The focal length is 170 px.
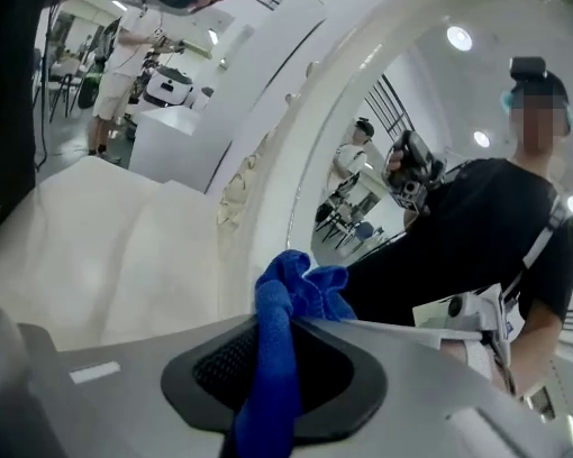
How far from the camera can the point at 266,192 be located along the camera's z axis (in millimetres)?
154

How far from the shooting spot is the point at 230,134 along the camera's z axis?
0.956 meters

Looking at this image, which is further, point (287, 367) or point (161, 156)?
point (161, 156)

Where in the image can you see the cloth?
(275, 382)

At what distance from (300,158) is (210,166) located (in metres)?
1.070

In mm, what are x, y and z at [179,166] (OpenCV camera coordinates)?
(-723, -426, 987)

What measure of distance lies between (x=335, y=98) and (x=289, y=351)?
9.60 inches

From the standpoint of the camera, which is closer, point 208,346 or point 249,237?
point 208,346

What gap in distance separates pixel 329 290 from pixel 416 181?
0.272 m

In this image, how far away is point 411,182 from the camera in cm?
25.6

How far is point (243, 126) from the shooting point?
3.077 feet

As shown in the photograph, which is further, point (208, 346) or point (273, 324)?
point (273, 324)

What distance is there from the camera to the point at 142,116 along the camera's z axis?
750 mm

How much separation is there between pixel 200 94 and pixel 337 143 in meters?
2.639

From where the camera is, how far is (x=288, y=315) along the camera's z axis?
0.097 metres

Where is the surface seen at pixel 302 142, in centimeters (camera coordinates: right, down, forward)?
(1.8, -9.3, 16.9)

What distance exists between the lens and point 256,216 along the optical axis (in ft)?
0.485

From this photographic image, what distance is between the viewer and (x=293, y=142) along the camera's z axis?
16.7cm
